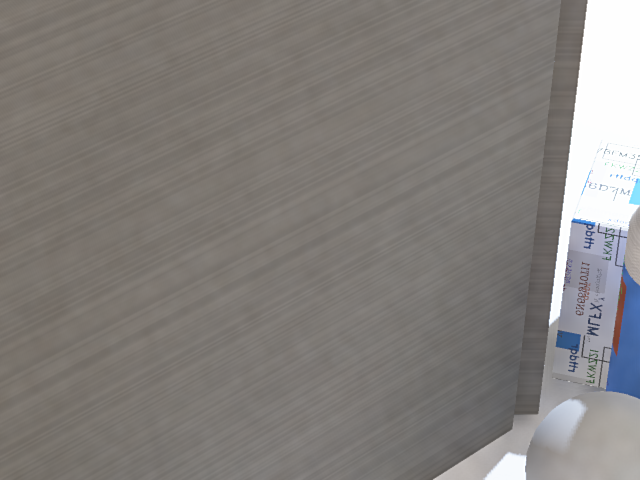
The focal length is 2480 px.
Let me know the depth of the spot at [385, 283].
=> approximately 843 millimeters
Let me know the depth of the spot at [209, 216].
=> approximately 756 millimeters
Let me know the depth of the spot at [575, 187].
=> approximately 1098 millimeters
